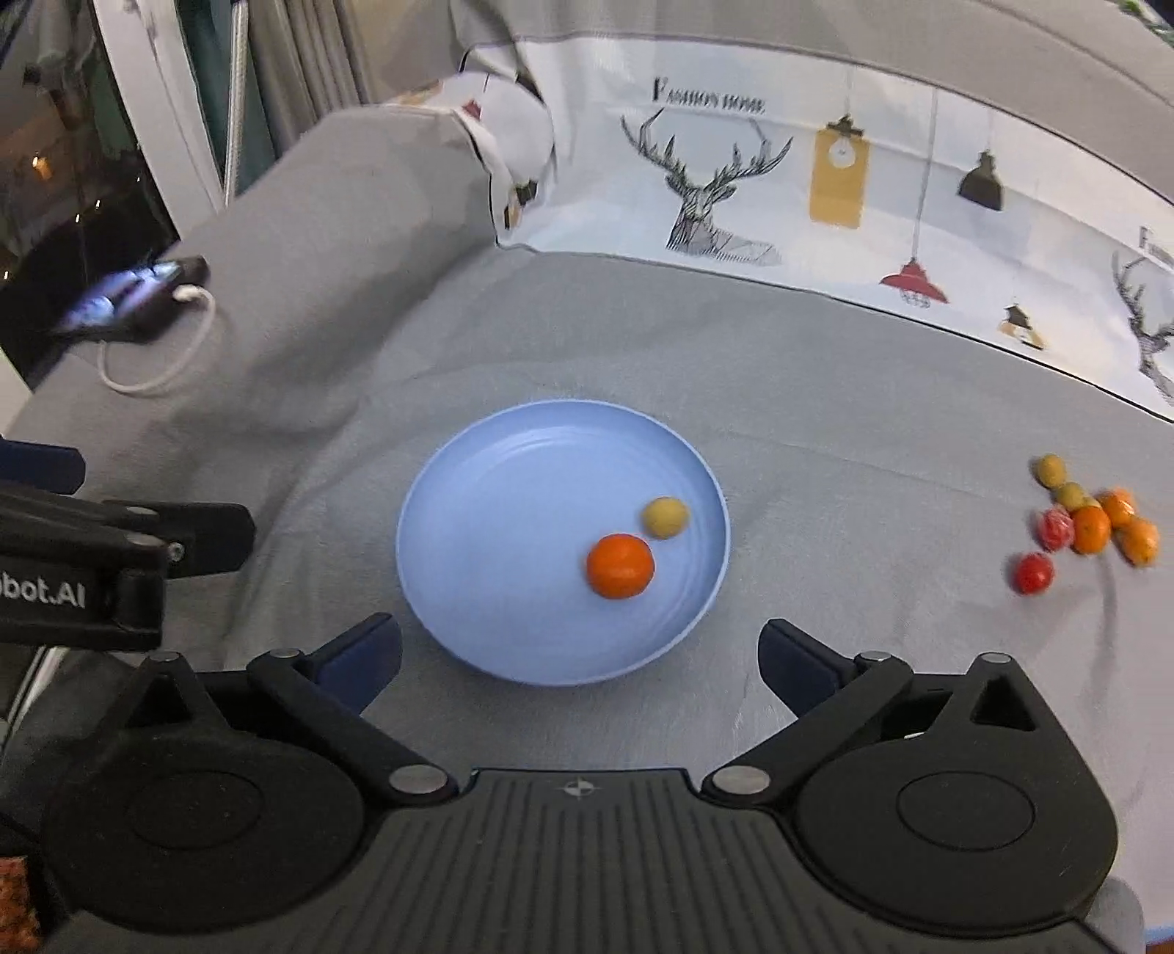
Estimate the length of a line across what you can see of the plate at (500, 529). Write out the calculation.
Physical size ≈ 20.1 cm
Edges: (397, 569), (727, 516)
Apparent size = √((727 − 397)² + (569 − 516)²) = 334 px
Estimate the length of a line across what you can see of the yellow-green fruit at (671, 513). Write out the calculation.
Physical size ≈ 3.0 cm
Edges: (645, 531), (686, 504)
Apparent size = √((686 − 645)² + (531 − 504)²) = 49 px
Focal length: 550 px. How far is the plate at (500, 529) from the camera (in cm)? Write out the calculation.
Distance = focal length × physical size / apparent size = 550 × 20.1 / 334 = 33.1 cm
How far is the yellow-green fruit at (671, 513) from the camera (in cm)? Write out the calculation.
Distance = focal length × physical size / apparent size = 550 × 3.0 / 49 = 33.7 cm
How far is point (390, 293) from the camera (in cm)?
41.3
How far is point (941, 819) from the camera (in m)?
0.04
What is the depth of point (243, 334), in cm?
29.6
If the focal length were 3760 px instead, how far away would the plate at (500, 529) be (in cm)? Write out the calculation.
Distance = focal length × physical size / apparent size = 3760 × 20.1 / 334 = 226.3 cm
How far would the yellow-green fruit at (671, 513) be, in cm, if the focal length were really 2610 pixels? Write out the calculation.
Distance = focal length × physical size / apparent size = 2610 × 3.0 / 49 = 159.8 cm
